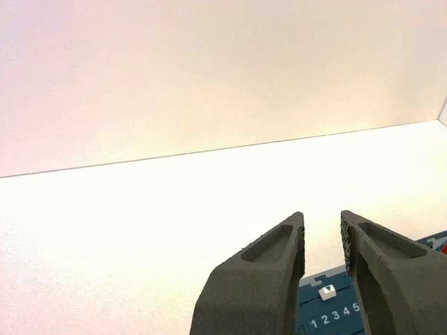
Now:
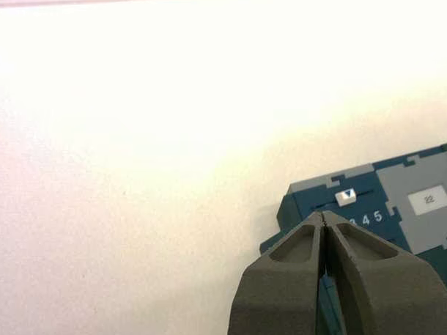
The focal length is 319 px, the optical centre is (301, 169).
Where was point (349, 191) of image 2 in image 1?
[329, 286]
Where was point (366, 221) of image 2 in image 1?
[346, 312]
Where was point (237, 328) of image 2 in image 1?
on the gripper
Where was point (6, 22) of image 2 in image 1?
[62, 181]
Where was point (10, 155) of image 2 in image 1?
[47, 284]
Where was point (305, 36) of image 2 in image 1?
[289, 173]
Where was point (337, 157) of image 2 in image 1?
[322, 267]
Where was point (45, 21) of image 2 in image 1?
[90, 178]
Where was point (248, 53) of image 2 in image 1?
[245, 189]
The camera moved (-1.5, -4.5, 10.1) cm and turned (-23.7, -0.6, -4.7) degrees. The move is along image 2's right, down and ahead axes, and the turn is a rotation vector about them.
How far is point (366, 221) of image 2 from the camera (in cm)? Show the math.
In image 1: (346, 312)
Lens distortion: small
Corrected for the turn = (346, 312) rotated by (23.7, 0.6, 4.7) degrees = (340, 175)
Shift in y = 175 − 221 = -46 px
Pixels from centre = 175 − 169 = 6 px
Depth = (focal length × move down − pixels from centre × move ahead) / shift = (319 × (-4.5) − 6 × 10.1) / (-46) = (-1435.5 − 60.6) / (-46) = -1496.1 / (-46) = 32.5 cm
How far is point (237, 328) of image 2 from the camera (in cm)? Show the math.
In image 1: it moves with the camera, so can't triangulate
Estimated depth ≈ 6.9 cm
